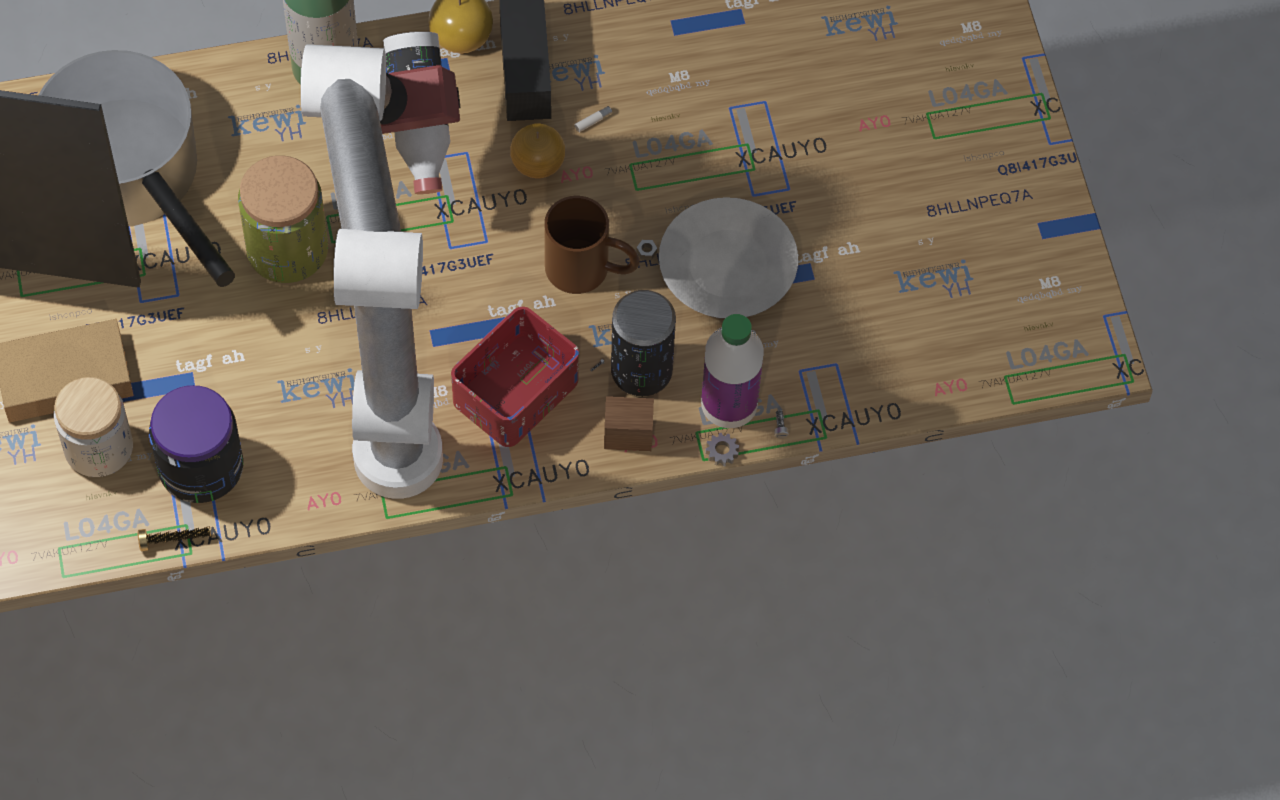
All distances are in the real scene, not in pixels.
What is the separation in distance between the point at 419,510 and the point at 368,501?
5.4 centimetres

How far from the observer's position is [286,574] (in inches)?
164.74

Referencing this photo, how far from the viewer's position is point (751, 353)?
3450 mm

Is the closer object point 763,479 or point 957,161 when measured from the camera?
point 957,161

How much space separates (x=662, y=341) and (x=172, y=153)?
0.572 metres

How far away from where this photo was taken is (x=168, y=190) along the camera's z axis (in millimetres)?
3567

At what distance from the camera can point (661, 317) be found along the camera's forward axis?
3482mm

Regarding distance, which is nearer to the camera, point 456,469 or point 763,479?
point 456,469

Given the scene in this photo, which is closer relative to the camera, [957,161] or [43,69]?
[957,161]

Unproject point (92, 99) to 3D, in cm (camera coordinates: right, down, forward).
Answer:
(-60.4, -33.2, 371.4)

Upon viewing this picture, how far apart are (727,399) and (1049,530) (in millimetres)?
860

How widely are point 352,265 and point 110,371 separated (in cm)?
51.2

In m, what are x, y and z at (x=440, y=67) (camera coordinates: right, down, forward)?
(-0.204, -0.340, 3.441)

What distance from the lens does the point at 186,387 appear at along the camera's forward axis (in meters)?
3.449

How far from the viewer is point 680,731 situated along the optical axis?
4099mm

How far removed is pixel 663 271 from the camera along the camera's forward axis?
3628 millimetres

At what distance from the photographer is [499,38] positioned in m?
3.782
